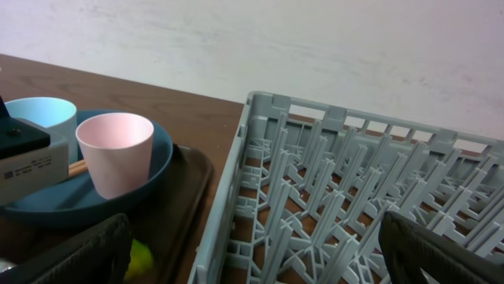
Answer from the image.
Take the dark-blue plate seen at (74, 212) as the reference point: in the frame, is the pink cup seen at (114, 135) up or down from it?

up

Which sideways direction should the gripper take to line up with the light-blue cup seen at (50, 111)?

left

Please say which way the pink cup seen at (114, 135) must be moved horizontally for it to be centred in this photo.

right

